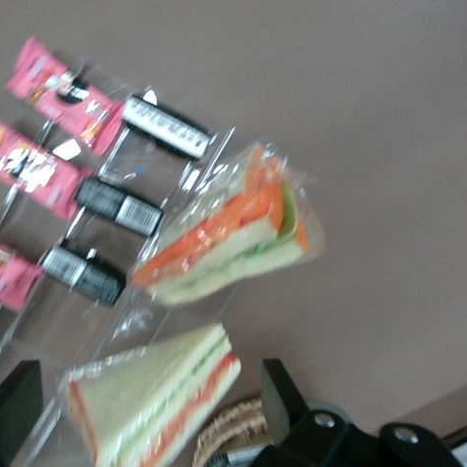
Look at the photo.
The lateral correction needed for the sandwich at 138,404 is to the left.
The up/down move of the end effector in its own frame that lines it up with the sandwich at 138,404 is 0.073m down.
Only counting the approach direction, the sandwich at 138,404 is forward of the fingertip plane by 0.088m.
